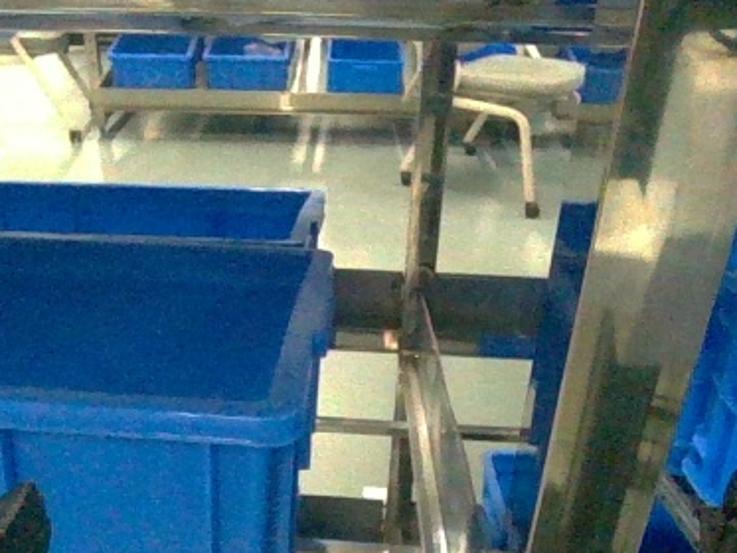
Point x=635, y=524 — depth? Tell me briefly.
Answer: The camera is 10.8 inches from point x=635, y=524.
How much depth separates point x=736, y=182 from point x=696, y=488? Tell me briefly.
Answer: 15.0 inches, approximately.
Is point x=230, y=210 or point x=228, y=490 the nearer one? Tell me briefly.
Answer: Point x=228, y=490 is closer.
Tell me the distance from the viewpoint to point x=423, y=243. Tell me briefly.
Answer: Depth: 41.2 inches.
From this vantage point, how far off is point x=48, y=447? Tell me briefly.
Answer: Roughly 14.2 inches from the viewpoint.
